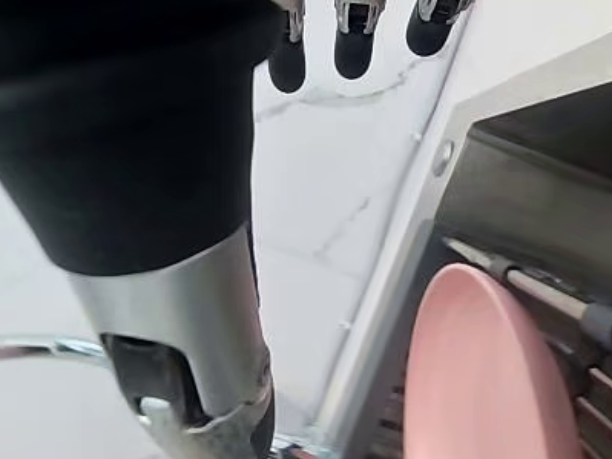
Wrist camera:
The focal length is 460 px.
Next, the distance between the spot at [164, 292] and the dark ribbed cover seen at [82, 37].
34 millimetres

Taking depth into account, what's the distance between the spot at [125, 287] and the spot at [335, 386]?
469 millimetres

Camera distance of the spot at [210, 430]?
81 millimetres

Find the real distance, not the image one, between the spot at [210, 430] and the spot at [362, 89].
462 millimetres

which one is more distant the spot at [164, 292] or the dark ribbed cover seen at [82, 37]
The spot at [164, 292]

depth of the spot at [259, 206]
499 millimetres

